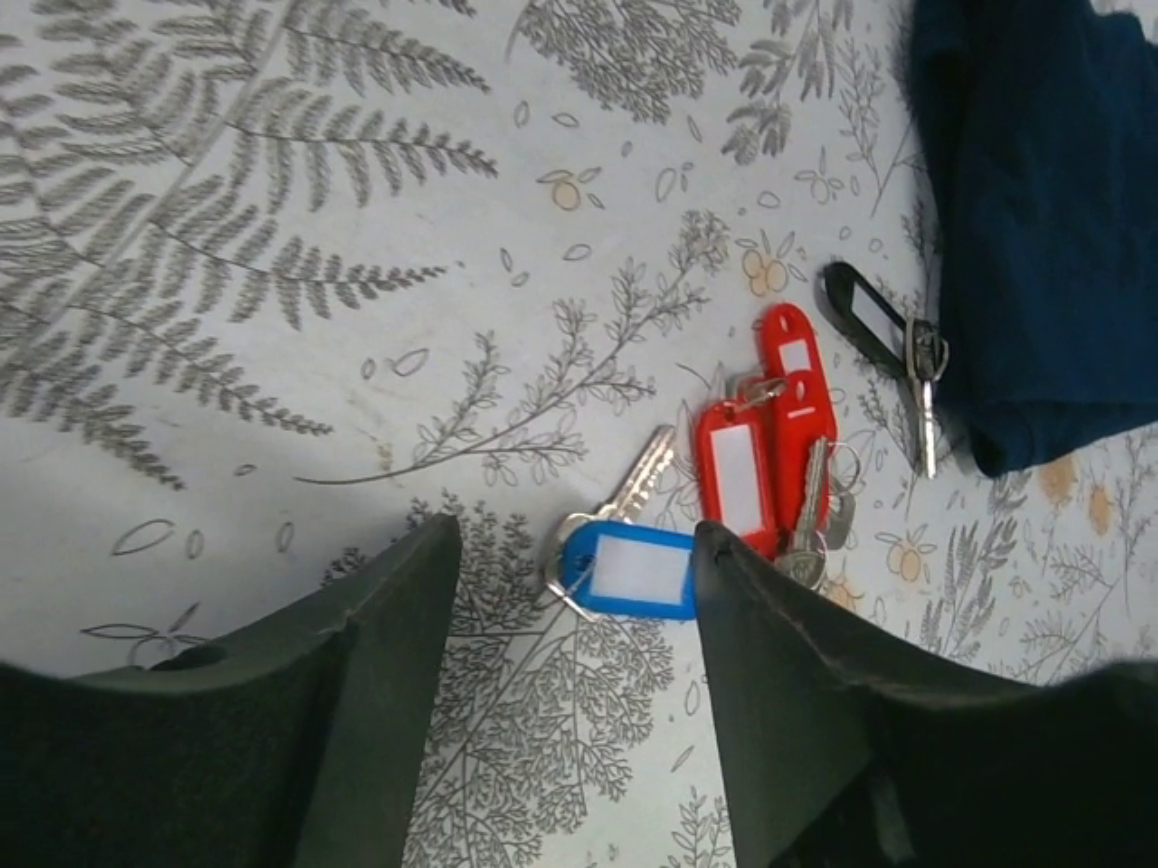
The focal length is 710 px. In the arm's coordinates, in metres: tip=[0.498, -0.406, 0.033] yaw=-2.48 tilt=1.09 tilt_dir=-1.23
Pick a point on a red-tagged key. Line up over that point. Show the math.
Red-tagged key: pixel (733, 462)
Where the gripper would land: (530, 531)
Error right in the picture ≈ 0.059 m
Error up in the picture ≈ 0.019 m
Picture right, in the arm's axes = (cos(yaw), sin(yaw)) = (cos(-2.48), sin(-2.48)) = (-0.789, -0.614)
Picture up, in the arm's axes = (-sin(yaw), cos(yaw)) = (0.614, -0.789)
Move = error right × picture right + error up × picture up = 0.059 × (-0.789, -0.614) + 0.019 × (0.614, -0.789) = (-0.035, -0.051) m
New position = tip + move = (0.498, -0.406) + (-0.035, -0.051) = (0.463, -0.457) m
Length of the move = √((-0.035)² + (-0.051)²) = 0.062 m
Lined up before moving (within 0.02 m)? 0.062 ≥ 0.02, so no
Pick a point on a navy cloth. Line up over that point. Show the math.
Navy cloth: pixel (1035, 91)
Where the gripper would land: (530, 531)
Error right in the picture ≈ 0.163 m
Error up in the picture ≈ 0.143 m
Picture right, in the arm's axes = (cos(yaw), sin(yaw)) = (cos(-2.48), sin(-2.48)) = (-0.789, -0.614)
Picture up, in the arm's axes = (-sin(yaw), cos(yaw)) = (0.614, -0.789)
Move = error right × picture right + error up × picture up = 0.163 × (-0.789, -0.614) + 0.143 × (0.614, -0.789) = (-0.041, -0.213) m
New position = tip + move = (0.498, -0.406) + (-0.041, -0.213) = (0.457, -0.619) m
Length of the move = √((-0.041)² + (-0.213)²) = 0.217 m
Lined up before moving (within 0.02 m)? 0.217 ≥ 0.02, so no
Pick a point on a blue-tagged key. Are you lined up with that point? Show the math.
Blue-tagged key: pixel (621, 568)
Where the gripper would land: (530, 531)
Error right in the picture ≈ 0.023 m
Error up in the picture ≈ -0.009 m
Picture right, in the arm's axes = (cos(yaw), sin(yaw)) = (cos(-2.48), sin(-2.48)) = (-0.789, -0.614)
Picture up, in the arm's axes = (-sin(yaw), cos(yaw)) = (0.614, -0.789)
Move = error right × picture right + error up × picture up = 0.023 × (-0.789, -0.614) + (-0.009) × (0.614, -0.789) = (-0.024, -0.007) m
New position = tip + move = (0.498, -0.406) + (-0.024, -0.007) = (0.474, -0.413) m
Length of the move = √((-0.024)² + (-0.007)²) = 0.025 m
Lined up (within 0.02 m)? 0.025 ≥ 0.02, so no
